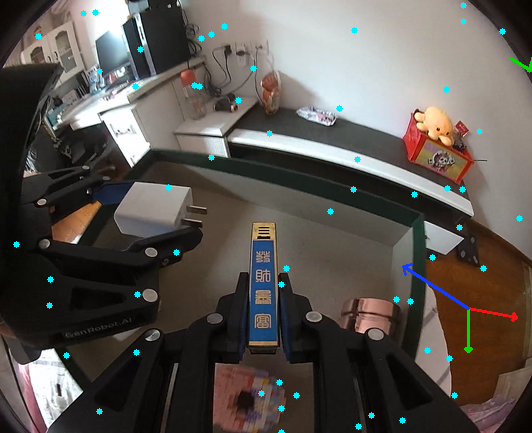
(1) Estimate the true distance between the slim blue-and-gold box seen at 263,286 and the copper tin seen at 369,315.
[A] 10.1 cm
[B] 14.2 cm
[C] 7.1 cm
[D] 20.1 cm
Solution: C
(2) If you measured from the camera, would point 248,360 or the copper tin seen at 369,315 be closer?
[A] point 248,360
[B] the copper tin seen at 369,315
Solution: B
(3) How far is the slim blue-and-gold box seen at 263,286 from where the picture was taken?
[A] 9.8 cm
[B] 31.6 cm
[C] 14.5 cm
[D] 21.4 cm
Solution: A
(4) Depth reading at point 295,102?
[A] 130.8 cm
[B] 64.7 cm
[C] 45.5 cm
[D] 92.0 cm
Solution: D
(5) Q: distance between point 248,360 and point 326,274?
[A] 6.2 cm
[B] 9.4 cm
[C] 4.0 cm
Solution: B
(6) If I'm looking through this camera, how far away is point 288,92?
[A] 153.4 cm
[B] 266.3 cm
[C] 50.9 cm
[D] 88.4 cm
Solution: D
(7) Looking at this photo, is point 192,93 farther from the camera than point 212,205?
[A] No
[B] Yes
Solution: B
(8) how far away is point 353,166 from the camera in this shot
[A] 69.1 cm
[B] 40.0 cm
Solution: A
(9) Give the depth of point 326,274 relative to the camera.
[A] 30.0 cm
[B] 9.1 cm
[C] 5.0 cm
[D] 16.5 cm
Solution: D
